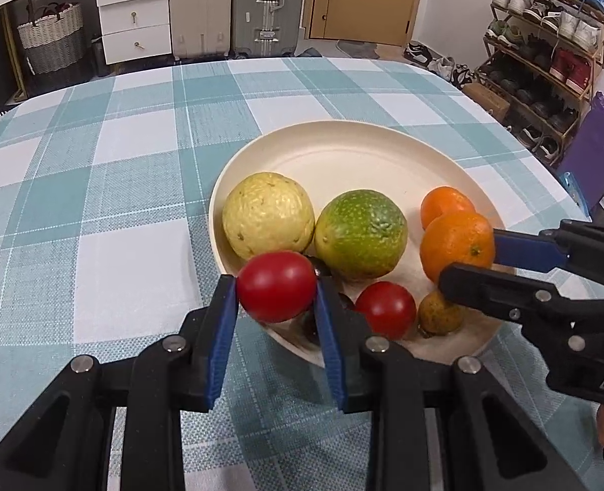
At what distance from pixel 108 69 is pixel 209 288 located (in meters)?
1.597

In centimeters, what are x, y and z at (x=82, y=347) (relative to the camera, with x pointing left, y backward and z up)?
(11.3, -12.7, -5.8)

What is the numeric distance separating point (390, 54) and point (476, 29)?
0.664m

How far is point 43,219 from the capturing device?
0.166 metres

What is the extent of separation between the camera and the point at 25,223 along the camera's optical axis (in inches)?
6.32

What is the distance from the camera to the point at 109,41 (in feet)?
3.263

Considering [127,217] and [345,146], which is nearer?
[127,217]

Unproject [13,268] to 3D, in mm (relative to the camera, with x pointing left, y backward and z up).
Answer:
(189, -139, -24)

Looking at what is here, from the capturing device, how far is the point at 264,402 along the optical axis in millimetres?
132

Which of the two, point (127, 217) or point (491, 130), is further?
point (491, 130)

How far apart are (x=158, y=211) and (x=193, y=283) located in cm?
6.1

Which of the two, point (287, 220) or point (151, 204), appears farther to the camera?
point (151, 204)

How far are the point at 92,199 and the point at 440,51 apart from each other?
2387 mm

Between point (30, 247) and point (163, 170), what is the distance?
119 millimetres

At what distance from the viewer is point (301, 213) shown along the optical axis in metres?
0.145

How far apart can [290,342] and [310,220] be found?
0.192 feet

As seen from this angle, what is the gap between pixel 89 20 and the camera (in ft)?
3.195

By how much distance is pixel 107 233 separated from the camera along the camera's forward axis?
0.172 meters

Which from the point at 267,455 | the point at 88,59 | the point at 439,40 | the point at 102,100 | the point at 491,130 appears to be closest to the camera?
the point at 267,455

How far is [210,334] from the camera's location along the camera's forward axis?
8.6 cm

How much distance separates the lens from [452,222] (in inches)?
5.28

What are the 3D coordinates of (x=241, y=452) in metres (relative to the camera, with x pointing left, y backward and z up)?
(0.024, -0.116, -0.095)

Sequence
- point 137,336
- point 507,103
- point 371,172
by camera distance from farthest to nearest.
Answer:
point 507,103 > point 371,172 > point 137,336
